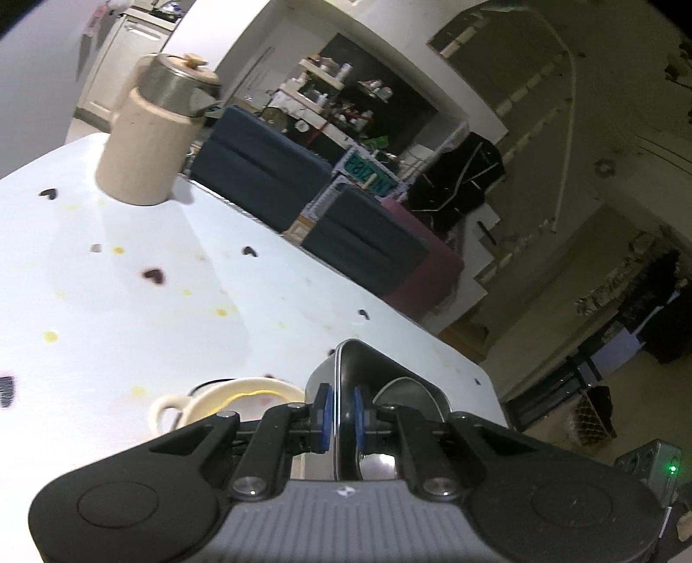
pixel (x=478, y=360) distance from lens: 10 ft
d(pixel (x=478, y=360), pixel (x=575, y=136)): 8 ft
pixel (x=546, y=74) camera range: 5 ft
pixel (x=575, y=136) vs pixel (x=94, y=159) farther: Pixel (x=575, y=136)
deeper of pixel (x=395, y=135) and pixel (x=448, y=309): Pixel (x=448, y=309)
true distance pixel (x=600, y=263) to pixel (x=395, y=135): 7 ft
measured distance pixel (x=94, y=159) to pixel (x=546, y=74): 8 ft
